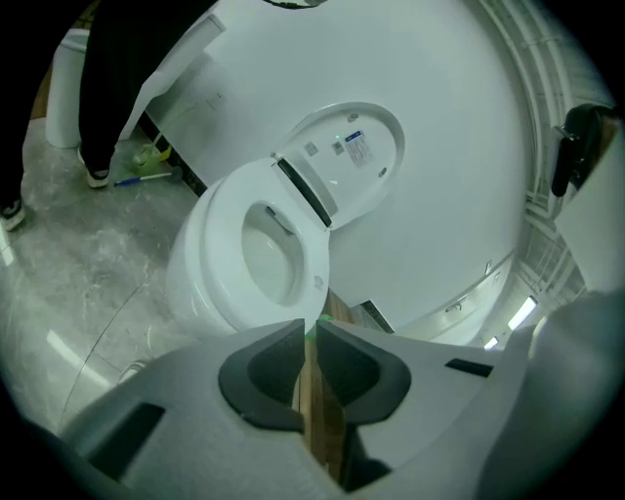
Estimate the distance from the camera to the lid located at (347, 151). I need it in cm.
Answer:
about 51.9 cm
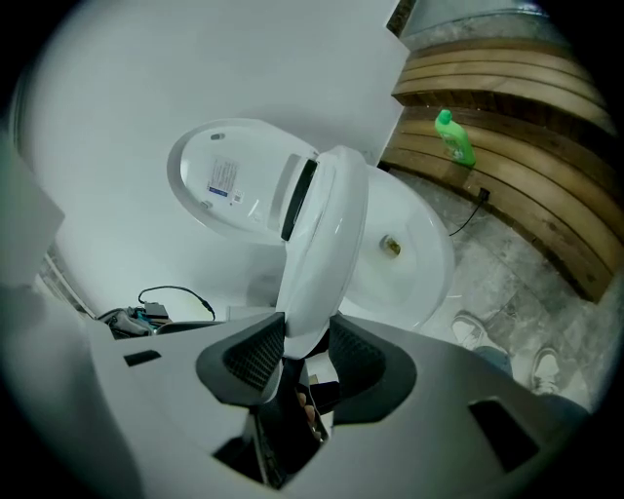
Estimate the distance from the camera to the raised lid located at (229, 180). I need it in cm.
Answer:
about 47.6 cm
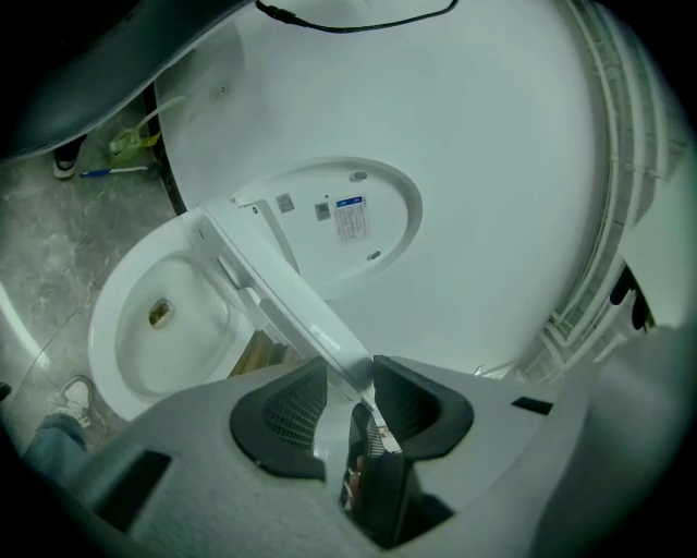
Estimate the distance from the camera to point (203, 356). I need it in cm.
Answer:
about 31.6 cm
